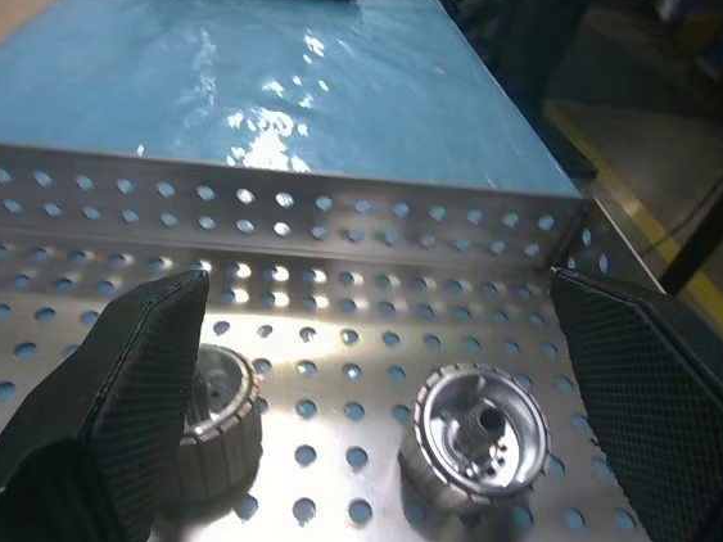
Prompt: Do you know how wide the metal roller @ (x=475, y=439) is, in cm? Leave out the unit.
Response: 4.0

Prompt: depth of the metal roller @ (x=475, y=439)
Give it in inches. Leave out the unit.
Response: 5.2

